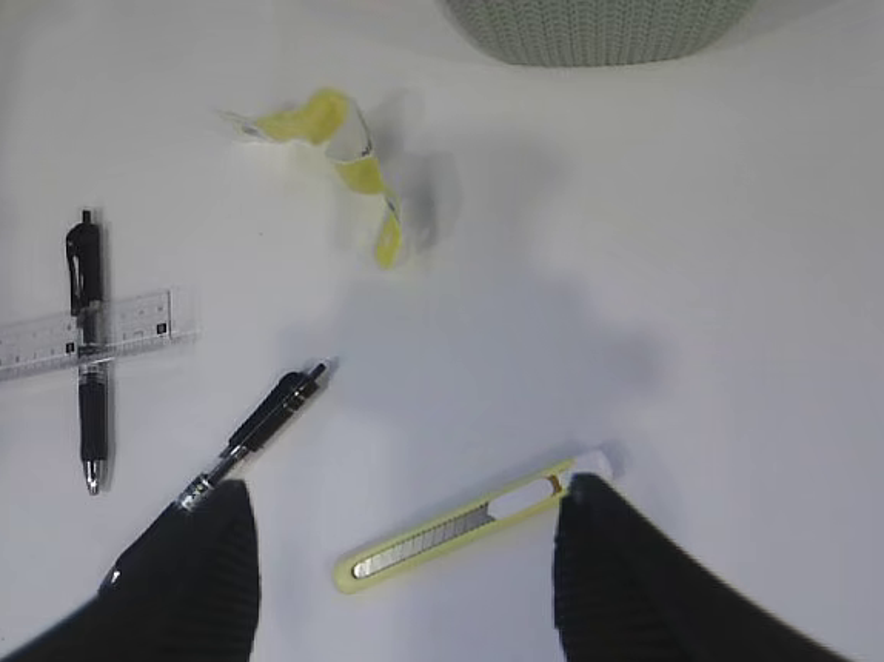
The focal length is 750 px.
If this photo were printed on thin paper and viewed through the back against a light, would the yellow-green utility knife at pixel [530, 496] appear to the right or left of the pen at pixel [85, 265]? left
If the yellow-green utility knife at pixel [530, 496] is handed over to where the pen at pixel [85, 265] sits, which way does it travel in the image, right or left? left
